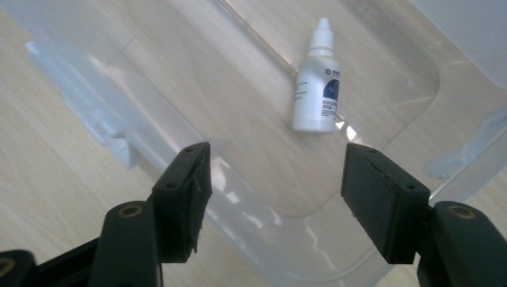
(1) real length of the bottle at pixel x=317, y=83? Report lengths in inches. Return JSON.
Solution: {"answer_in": 3.4}
(2) The bottle at pixel x=317, y=83: how wide? Report lengths in inches. Return JSON.
Solution: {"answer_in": 1.1}
(3) Camera-to-bottle at pixel x=317, y=83 range? Report lengths in inches. Return JSON.
Solution: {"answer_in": 7.1}
